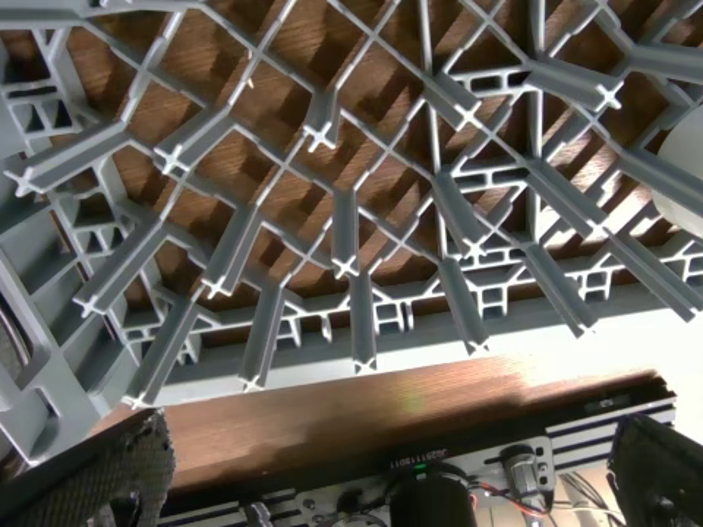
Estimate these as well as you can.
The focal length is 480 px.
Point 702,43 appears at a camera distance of 23.3 cm.
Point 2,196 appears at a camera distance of 23.7 cm.
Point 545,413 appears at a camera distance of 36.2 cm.
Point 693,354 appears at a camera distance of 34.3 cm.
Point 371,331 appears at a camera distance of 24.0 cm.
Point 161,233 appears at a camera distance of 26.5 cm.
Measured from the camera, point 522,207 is 27.4 cm away.
